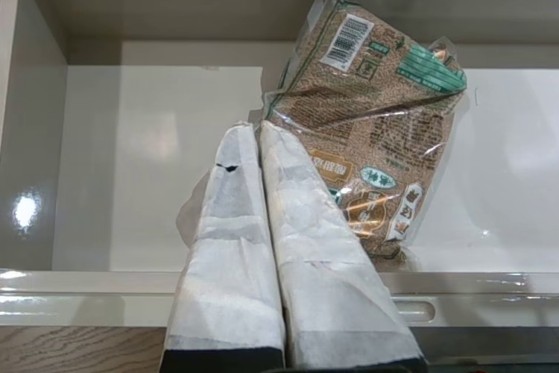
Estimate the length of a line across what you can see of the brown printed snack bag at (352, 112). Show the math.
Actual size ~ 18.0 cm
Edge pixels: (282, 76), (439, 158)
Size in the image = sqrt((439 - 282)**2 + (158 - 76)**2) = 177 px
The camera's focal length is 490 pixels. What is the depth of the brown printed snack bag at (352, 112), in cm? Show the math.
Depth = focal length * actual size / size in the image = 490 * 18.0 / 177 = 49.8 cm
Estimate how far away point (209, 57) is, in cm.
57.8
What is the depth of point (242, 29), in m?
0.55
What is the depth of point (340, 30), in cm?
47.0
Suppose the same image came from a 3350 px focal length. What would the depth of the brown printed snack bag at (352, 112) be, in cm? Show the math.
Depth = focal length * actual size / size in the image = 3350 * 18.0 / 177 = 340.7 cm
